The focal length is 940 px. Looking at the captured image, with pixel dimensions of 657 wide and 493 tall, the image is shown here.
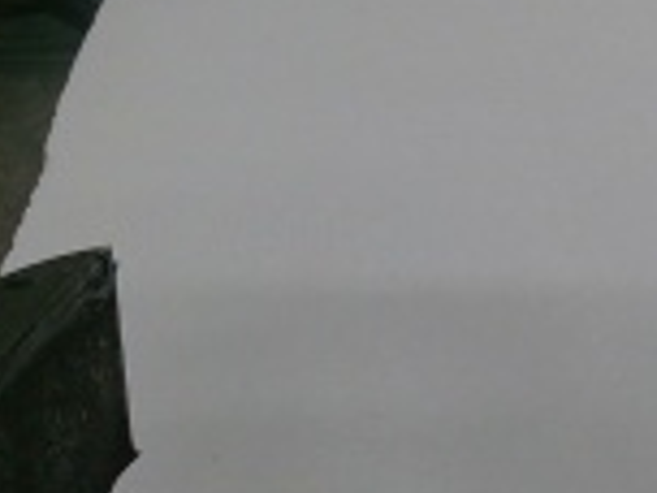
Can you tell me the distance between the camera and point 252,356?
15.6 centimetres

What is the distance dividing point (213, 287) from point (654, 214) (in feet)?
0.268

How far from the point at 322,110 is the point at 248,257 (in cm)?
4.2

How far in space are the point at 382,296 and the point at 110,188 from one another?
58 mm

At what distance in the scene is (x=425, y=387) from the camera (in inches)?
5.86

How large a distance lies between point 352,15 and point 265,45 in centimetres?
2.2

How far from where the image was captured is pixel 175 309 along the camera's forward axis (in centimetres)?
16.4

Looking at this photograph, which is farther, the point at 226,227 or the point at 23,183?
the point at 23,183

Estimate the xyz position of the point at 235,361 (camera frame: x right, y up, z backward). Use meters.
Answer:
(-0.015, -0.019, -0.156)

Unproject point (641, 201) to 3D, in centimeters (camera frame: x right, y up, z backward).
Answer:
(5.9, 0.9, -17.3)

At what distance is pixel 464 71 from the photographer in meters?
0.203

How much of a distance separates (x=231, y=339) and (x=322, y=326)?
0.015 meters

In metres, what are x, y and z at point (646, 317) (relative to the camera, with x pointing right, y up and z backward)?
(0.054, -0.012, -0.155)

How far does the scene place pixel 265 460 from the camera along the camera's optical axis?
0.143 meters

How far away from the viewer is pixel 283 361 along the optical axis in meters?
0.155

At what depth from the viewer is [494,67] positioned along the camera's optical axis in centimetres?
20.3

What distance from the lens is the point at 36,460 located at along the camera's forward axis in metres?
0.084

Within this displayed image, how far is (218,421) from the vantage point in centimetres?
14.8

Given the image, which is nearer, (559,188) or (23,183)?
(559,188)

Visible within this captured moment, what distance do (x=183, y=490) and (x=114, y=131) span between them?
83mm
